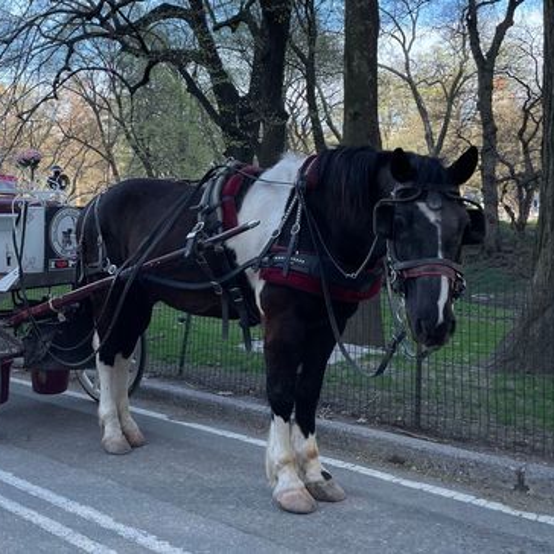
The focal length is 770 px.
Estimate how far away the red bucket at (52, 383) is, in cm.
659.4
